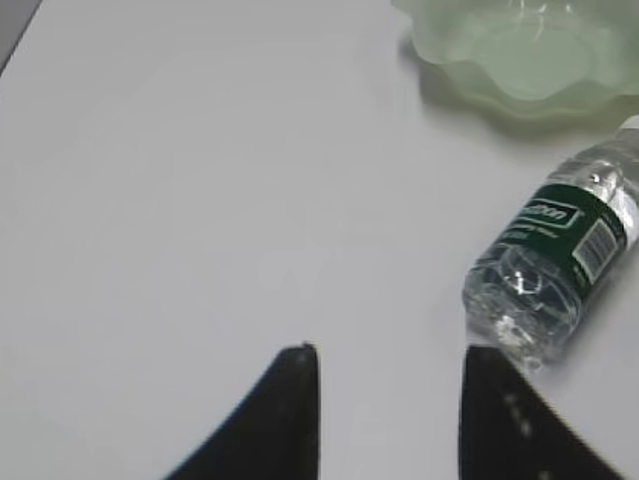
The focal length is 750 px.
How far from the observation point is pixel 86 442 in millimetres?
386

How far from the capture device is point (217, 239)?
1.525ft

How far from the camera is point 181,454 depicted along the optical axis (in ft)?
1.24

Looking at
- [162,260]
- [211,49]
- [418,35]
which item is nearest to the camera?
[162,260]

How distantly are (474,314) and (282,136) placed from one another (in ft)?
0.66

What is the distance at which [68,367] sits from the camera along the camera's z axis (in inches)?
16.35

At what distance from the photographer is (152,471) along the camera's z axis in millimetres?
373

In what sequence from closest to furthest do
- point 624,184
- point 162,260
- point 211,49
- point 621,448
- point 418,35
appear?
point 621,448 < point 624,184 < point 162,260 < point 418,35 < point 211,49

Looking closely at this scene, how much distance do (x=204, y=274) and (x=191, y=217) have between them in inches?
1.83

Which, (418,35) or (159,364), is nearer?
(159,364)

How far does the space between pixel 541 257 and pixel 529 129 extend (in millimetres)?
167

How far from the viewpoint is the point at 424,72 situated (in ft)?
1.82

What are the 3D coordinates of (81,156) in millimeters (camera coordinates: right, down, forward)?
(-161, -57, 523)

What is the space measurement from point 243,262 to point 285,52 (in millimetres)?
208

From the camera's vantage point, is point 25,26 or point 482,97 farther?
point 25,26

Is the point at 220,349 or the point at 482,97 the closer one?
the point at 220,349

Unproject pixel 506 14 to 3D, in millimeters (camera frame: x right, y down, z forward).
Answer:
(151, -182, 589)

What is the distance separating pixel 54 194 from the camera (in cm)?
50.0

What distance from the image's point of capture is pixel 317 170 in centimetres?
49.7

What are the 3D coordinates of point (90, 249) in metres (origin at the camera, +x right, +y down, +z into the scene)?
(-0.137, 0.005, 0.468)

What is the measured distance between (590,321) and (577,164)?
88 millimetres

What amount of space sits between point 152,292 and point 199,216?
2.40 inches

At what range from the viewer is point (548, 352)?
380mm
